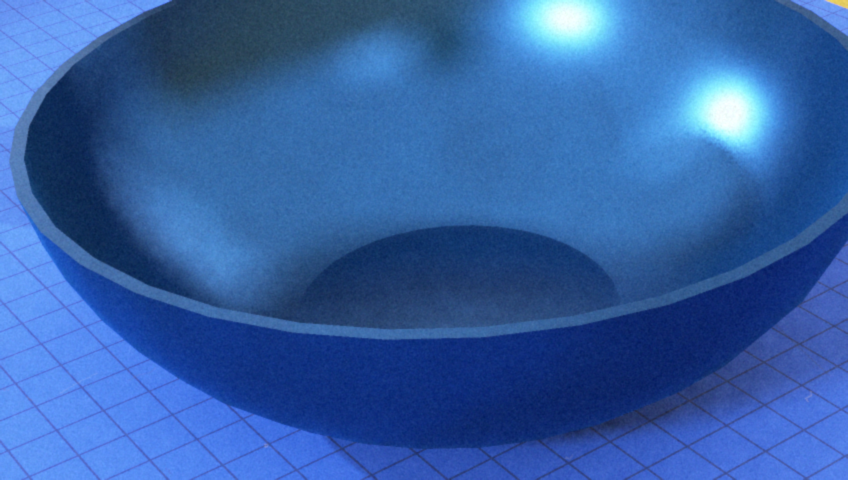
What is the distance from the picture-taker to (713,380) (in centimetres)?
34.8

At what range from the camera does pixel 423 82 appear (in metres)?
0.424

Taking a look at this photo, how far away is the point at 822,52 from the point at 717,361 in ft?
0.326

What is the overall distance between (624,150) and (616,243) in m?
0.029

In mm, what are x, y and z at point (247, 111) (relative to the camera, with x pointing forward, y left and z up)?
(409, 45, 33)

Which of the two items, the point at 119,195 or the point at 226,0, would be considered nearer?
the point at 119,195

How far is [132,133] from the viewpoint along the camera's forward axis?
0.383 metres

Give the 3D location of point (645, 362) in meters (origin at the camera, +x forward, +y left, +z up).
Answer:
(0.280, -0.038, -0.021)

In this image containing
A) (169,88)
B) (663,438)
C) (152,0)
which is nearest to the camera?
(663,438)

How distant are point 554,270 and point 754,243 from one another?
0.049 m

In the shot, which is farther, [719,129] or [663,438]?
[719,129]

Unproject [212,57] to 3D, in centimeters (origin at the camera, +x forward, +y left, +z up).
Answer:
(40.5, 5.3, 4.6)

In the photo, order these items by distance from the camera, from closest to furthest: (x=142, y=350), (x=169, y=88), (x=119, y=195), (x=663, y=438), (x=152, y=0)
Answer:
(x=142, y=350)
(x=663, y=438)
(x=119, y=195)
(x=169, y=88)
(x=152, y=0)

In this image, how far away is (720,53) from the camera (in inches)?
15.50

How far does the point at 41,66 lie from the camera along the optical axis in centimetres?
51.1

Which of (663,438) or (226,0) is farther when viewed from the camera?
(226,0)

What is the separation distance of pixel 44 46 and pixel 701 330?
30.9cm

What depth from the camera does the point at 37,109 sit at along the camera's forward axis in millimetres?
349

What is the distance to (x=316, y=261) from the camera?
0.391 meters

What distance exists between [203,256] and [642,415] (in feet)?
0.363

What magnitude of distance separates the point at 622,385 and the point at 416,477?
0.059 m

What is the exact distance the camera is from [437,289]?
1.240 feet

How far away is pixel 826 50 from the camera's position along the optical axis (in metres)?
0.362
